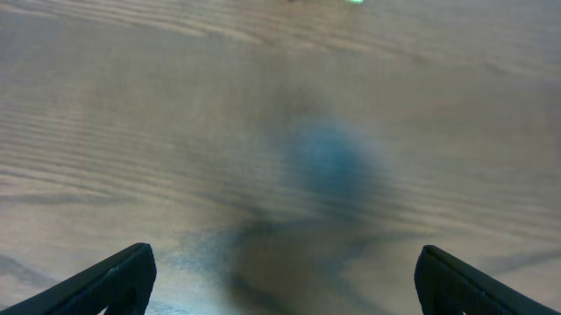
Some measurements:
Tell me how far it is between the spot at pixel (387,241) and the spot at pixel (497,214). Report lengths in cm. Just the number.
10.2
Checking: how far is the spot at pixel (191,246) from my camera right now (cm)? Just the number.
21.1
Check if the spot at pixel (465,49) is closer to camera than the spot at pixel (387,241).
No.
